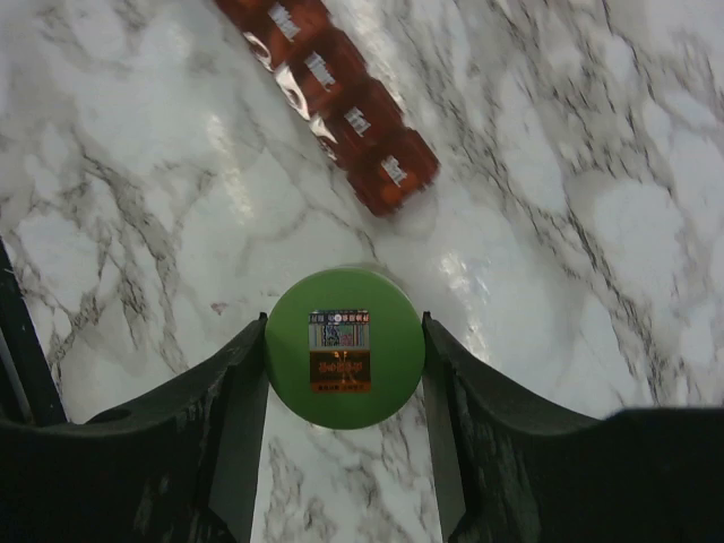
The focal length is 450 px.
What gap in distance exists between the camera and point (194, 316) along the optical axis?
0.246 meters

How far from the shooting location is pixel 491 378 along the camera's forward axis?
0.094 meters

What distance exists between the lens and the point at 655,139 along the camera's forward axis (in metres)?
0.226

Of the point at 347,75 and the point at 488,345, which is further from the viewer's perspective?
the point at 488,345

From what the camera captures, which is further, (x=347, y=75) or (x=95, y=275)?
(x=95, y=275)

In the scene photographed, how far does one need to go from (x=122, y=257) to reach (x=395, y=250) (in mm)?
151

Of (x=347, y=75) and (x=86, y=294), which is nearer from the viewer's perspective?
(x=347, y=75)

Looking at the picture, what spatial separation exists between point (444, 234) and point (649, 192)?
10.8cm

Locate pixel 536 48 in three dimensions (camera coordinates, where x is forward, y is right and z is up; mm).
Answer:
(225, 88, 115)

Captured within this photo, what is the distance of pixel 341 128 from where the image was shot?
0.209 meters

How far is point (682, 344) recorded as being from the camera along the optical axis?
0.234 m

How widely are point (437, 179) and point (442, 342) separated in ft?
0.431

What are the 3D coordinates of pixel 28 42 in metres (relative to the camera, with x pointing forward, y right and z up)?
(0.237, -0.181, 0.125)

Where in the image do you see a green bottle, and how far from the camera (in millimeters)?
(344,346), 135 millimeters

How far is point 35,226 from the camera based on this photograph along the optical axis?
0.246 m

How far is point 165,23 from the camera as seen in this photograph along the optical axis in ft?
0.762

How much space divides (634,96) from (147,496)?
0.263m

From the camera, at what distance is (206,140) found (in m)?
0.237
